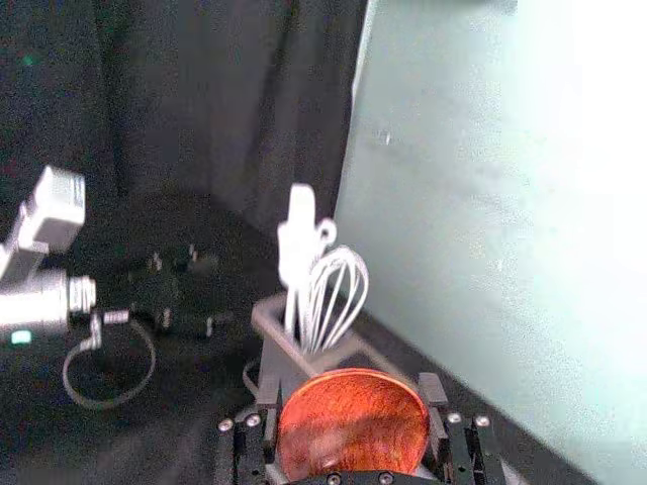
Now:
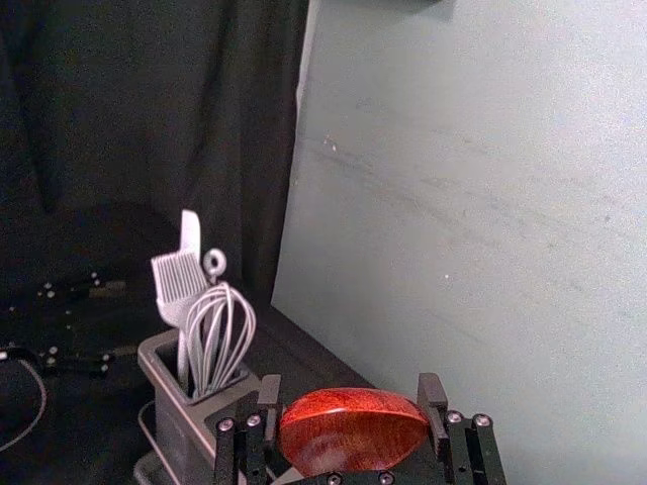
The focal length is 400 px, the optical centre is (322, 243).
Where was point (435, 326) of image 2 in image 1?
[485, 313]
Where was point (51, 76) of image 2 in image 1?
[133, 71]
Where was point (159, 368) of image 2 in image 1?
[275, 326]
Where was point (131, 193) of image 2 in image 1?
[195, 182]
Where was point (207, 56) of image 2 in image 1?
[270, 51]
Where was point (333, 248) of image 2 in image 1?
[382, 236]
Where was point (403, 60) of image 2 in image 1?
[462, 53]
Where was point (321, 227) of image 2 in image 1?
[371, 217]
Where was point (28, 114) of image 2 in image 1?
[113, 107]
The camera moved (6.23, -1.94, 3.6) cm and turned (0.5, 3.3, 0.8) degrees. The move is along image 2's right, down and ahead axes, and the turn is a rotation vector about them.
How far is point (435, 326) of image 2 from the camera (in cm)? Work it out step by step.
Match in image 1: (485, 313)
Lens distortion: small
Without the rotation = (485, 313) rotated by (-0.5, -3.3, -0.8) degrees = (460, 313)
Parallax in x = 460 − 435 = 25 px
Pixels from centre = 460 − 322 = 138 px
Depth = (focal length × move right − pixels from centre × move ahead) ÷ parallax = (400 × 6.23 − 138 × 3.6) ÷ 25 = (2492 − 496.8) ÷ 25 = 1995.2 ÷ 25 = 79.8 cm
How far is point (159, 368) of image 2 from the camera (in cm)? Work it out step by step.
Match in image 1: (275, 326)
Lens distortion: small
Without the rotation = (275, 326) rotated by (-0.5, -3.3, -0.8) degrees = (253, 331)
Parallax in x = 253 − 159 = 94 px
Pixels from centre = 253 − 322 = -69 px
Depth = (focal length × move right − pixels from centre × move ahead) ÷ parallax = (400 × 6.23 − (-69) × 3.6) ÷ 94 = (2492 − (-248.4)) ÷ 94 = 2740.4 ÷ 94 = 29.2 cm
